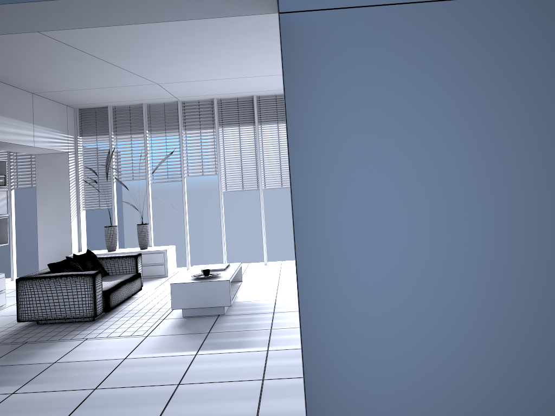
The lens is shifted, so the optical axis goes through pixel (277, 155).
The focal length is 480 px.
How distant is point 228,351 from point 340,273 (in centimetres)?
216

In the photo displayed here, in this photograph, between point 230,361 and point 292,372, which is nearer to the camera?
point 292,372

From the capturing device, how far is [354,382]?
227 cm

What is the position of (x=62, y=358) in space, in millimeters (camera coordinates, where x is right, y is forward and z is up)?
(-1861, 4127, -1763)

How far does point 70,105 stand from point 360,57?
7365 mm

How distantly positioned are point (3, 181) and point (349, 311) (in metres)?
6.43

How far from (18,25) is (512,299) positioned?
8.95 ft

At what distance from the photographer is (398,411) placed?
7.39 ft

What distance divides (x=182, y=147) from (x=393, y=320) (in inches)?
268

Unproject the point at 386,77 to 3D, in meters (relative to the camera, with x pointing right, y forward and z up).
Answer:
(0.54, 2.36, 0.38)

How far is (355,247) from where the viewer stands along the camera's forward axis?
7.59 feet

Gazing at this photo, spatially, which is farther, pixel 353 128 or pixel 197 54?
pixel 197 54

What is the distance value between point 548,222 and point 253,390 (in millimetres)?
2136

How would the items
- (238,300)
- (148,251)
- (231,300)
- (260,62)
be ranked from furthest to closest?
1. (148,251)
2. (260,62)
3. (238,300)
4. (231,300)

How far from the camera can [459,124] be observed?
2.34 meters

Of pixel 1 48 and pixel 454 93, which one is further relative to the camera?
pixel 1 48

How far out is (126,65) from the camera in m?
6.19

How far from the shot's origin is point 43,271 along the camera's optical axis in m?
5.64

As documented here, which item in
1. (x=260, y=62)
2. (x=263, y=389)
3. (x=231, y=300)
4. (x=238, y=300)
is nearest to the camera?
(x=263, y=389)

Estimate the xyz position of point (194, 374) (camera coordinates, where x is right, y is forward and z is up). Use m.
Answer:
(-0.62, 3.57, -1.64)

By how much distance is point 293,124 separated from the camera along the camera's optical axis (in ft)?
7.75

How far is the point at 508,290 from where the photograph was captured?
2.27m

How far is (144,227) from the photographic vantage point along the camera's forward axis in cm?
818
